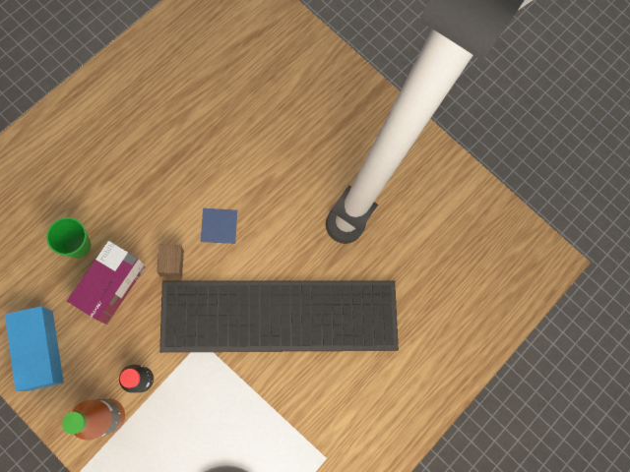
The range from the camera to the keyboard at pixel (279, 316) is 1157 mm.
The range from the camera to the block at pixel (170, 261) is 1125 mm.
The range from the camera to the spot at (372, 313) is 1177 mm.
